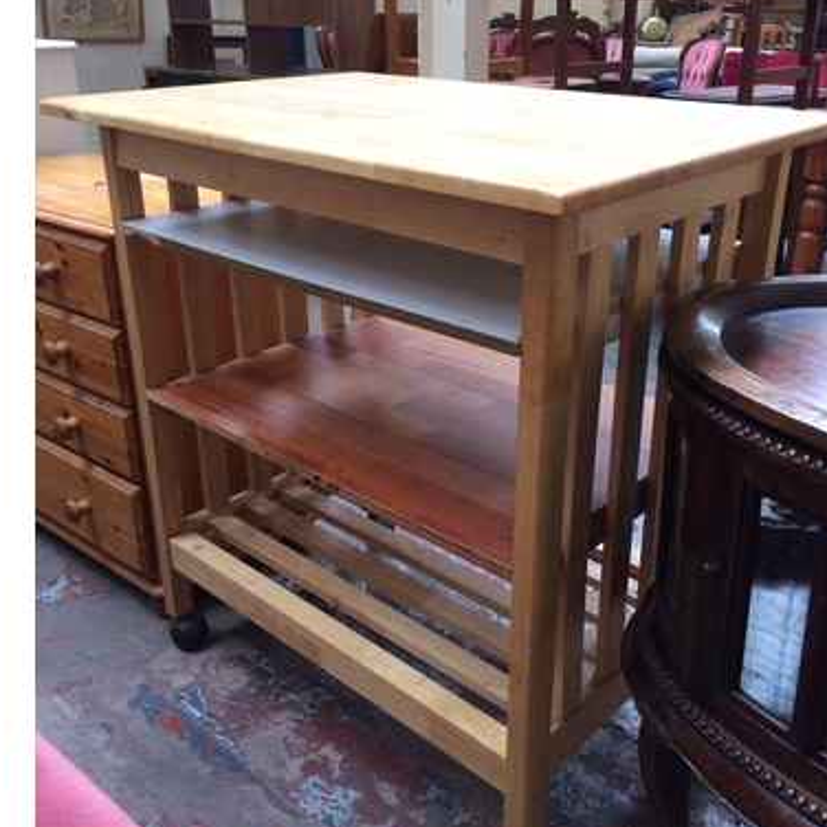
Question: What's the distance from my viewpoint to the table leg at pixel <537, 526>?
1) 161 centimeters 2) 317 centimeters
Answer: 1) 161 centimeters

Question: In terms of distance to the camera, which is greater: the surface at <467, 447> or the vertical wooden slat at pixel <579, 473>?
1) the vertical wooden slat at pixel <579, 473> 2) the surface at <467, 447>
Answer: 2) the surface at <467, 447>

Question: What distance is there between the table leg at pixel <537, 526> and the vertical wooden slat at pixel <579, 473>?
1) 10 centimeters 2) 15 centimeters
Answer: 1) 10 centimeters

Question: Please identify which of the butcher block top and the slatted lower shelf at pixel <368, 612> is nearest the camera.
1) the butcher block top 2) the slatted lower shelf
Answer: 1) the butcher block top

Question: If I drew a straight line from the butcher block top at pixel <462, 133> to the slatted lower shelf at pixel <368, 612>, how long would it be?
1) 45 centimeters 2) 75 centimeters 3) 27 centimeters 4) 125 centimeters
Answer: 2) 75 centimeters

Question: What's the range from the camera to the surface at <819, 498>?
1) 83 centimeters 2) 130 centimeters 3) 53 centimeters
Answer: 2) 130 centimeters

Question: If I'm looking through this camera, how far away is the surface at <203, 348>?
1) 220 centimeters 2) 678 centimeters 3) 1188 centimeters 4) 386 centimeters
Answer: 1) 220 centimeters

